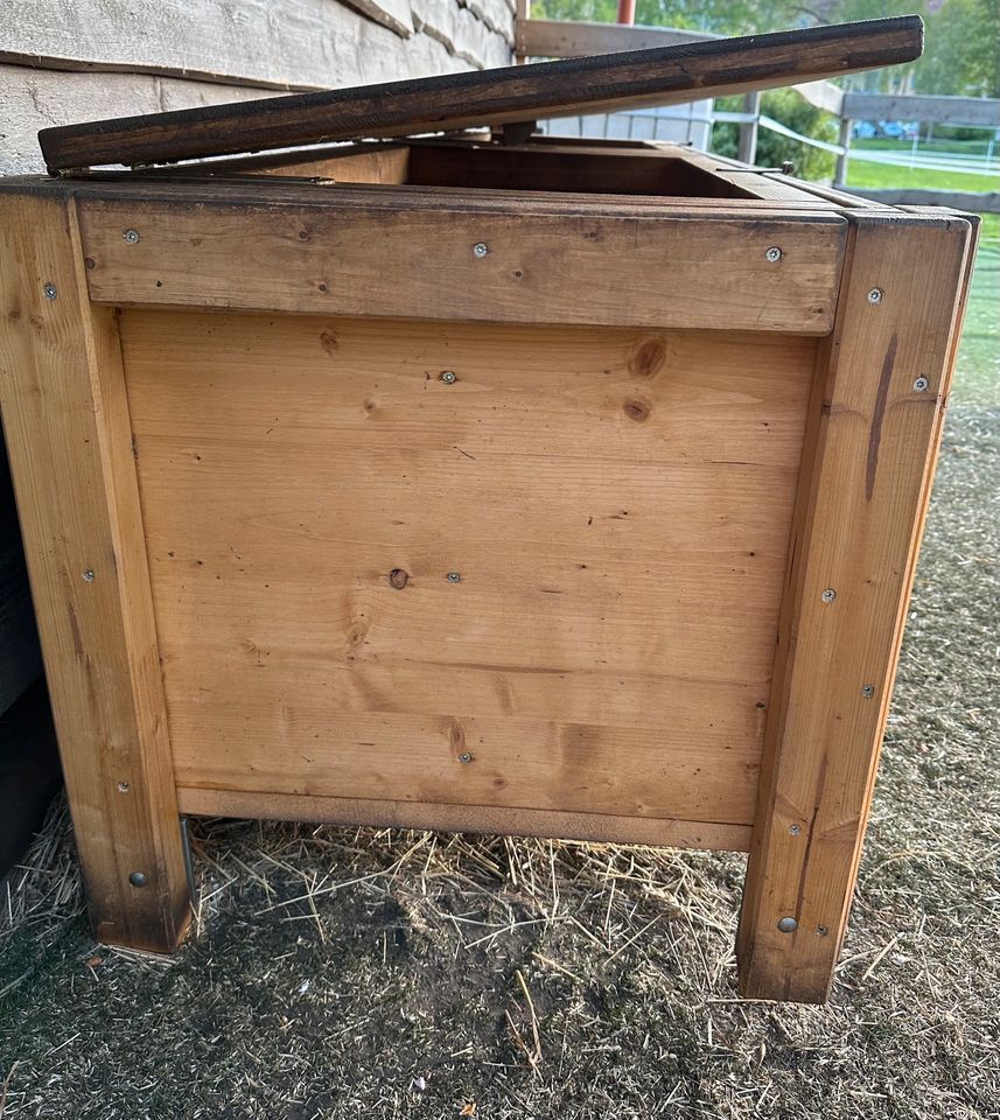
the dark stained lid at (x=487, y=99) further than 0.76 meters from cam
Yes or no? -> Yes.
Does the camera see the point at (x=911, y=252) at a greater distance than the point at (x=100, y=95)? Yes or no? -> No.
What's the distance to the light pine panel at (x=489, y=496) from the camera position? No need to be exact. -> 1.4 meters.
What depth would a depth sensor at the camera report for the wooden leg at (x=848, y=589)? No need to be exact. -> 1.4 meters.
Depth of the point at (x=813, y=770) from the viewer? No need to be exact. -> 1.5 meters.
